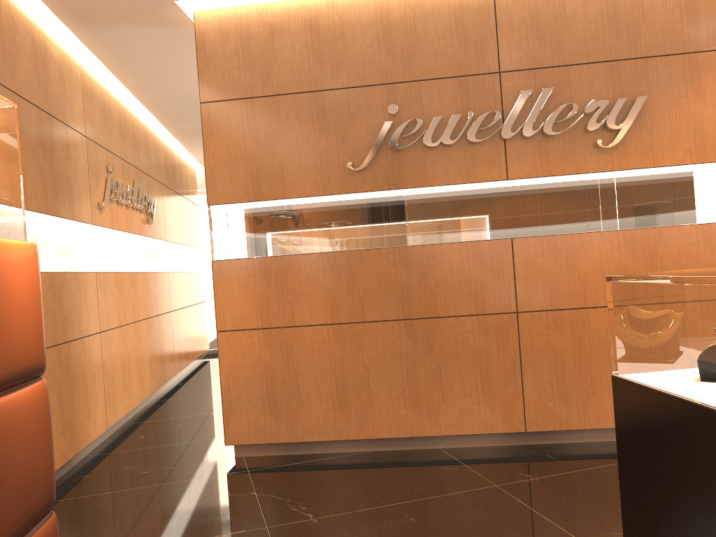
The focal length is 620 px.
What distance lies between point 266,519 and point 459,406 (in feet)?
5.26

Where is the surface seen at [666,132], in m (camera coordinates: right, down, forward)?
(2.08, -0.92, 4.18)

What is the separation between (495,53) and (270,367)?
2715 millimetres

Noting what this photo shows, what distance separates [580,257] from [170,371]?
541cm

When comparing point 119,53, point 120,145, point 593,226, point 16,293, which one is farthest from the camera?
point 120,145

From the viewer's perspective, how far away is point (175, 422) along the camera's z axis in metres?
5.80

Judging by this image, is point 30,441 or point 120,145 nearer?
point 30,441

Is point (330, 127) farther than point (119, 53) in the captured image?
No

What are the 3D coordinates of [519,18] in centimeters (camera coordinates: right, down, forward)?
(111, -172, 427)

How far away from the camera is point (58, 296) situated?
443 cm

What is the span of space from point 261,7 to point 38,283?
9.79 feet

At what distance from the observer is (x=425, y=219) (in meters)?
4.35

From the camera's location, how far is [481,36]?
4.30m

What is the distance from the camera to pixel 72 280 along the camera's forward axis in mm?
4718

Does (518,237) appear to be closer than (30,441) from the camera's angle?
No

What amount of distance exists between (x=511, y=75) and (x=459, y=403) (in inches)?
90.7

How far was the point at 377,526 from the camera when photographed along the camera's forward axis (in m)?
3.15

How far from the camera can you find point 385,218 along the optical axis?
172 inches

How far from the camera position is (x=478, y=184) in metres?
4.31

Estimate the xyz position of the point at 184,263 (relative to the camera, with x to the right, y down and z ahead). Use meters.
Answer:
(-2.57, -0.07, 9.23)

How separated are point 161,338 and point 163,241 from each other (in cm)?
127

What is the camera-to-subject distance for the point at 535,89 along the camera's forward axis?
4.26 meters

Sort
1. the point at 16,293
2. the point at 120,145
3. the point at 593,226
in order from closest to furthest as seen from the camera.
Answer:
the point at 16,293
the point at 593,226
the point at 120,145
